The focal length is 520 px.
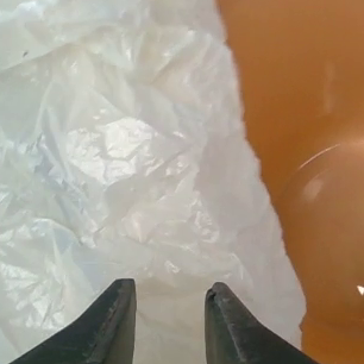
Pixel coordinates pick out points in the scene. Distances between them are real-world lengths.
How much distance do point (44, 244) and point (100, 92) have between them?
5.4cm

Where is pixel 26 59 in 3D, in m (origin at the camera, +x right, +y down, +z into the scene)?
(-0.054, -0.042, 0.183)

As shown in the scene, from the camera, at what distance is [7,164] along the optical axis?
0.178 metres

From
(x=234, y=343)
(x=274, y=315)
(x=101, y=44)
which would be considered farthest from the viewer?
(x=101, y=44)

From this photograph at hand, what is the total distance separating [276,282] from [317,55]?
0.240m

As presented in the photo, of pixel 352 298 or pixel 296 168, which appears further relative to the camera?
pixel 296 168

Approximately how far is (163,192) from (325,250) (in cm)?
32.3

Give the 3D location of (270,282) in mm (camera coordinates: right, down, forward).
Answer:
(28, 32, 163)

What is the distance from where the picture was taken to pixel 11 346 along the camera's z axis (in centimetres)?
16.2

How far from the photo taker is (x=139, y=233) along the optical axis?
0.161m

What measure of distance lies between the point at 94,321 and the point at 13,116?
0.102 metres

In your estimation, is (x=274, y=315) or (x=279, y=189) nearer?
(x=274, y=315)

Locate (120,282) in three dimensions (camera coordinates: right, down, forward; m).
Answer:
(-0.016, 0.027, 0.133)

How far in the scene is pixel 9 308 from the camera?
166 mm

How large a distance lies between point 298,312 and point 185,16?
10.9 cm

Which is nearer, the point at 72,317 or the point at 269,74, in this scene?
the point at 72,317

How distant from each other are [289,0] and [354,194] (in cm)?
20.4

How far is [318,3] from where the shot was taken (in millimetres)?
321

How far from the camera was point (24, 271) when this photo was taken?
0.168 metres

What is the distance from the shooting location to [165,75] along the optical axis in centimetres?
17.7

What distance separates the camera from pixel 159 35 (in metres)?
0.180

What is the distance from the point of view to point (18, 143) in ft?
0.585

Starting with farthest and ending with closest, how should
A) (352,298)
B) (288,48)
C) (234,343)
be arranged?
(352,298) > (288,48) > (234,343)
